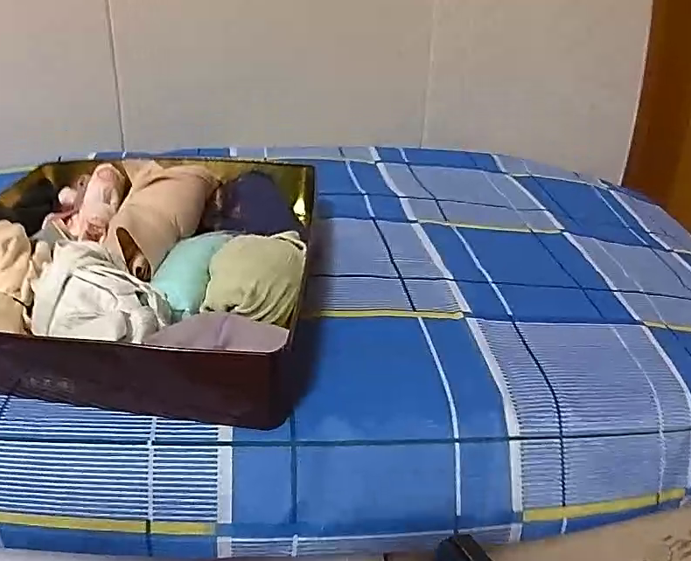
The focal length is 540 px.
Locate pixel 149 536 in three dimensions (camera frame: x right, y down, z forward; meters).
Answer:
(-0.099, 0.133, 0.243)

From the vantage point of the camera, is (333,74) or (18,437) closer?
(18,437)

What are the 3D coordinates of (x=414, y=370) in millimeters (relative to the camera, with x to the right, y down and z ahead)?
(43, 53, 327)

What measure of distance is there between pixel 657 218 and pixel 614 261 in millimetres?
232

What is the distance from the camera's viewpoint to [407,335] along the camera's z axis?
0.354 meters

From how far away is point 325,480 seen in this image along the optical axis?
0.882ft

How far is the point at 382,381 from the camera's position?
1.036ft

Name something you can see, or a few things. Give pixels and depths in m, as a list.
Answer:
- blue plaid cloth (515, 327): 0.381 m

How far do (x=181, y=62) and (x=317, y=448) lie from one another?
50.7 centimetres

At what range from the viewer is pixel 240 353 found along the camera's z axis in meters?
0.250

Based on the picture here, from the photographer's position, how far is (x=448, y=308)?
0.389 meters

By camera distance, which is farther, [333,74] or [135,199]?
[333,74]

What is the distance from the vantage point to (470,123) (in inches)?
27.65

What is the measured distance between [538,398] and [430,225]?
224mm

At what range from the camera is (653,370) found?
1.199ft

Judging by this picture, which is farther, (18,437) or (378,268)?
(378,268)

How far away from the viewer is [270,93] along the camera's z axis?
635mm

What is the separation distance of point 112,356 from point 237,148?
44.6 centimetres
